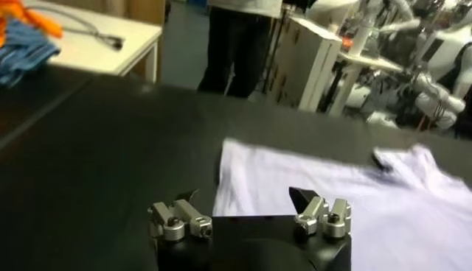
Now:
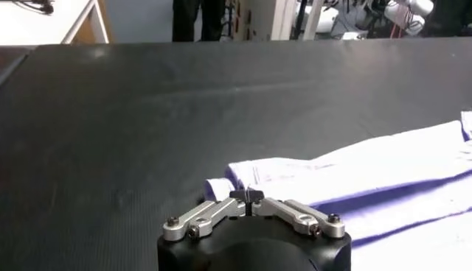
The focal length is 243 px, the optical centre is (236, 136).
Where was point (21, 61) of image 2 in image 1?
[86, 83]
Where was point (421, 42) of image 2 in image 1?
[440, 141]
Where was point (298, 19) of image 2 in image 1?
[330, 90]
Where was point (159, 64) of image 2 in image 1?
[193, 110]
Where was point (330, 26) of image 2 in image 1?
[360, 102]
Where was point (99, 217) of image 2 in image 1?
[106, 233]
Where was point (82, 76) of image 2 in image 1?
[127, 106]
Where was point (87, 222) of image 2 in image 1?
[95, 234]
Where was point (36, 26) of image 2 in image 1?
[104, 57]
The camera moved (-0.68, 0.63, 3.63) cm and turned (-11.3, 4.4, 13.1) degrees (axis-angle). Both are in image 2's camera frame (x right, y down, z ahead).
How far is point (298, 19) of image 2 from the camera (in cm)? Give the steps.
Match in image 1: (330, 90)
Lens distortion: small
Corrected for the turn = (330, 90) rotated by (11.3, -4.4, -13.1) degrees = (296, 21)
Shift in x = 296 - 298 = -2 px, too small to triangulate
Estimated depth: about 231.3 cm
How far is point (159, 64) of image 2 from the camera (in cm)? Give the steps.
Match in image 1: (193, 110)
Lens distortion: small
Corrected for the turn = (193, 110) rotated by (11.3, -4.4, -13.1) degrees = (161, 73)
Shift in y = 73 - 64 = 9 px, too small to triangulate
Estimated depth: about 45.0 cm
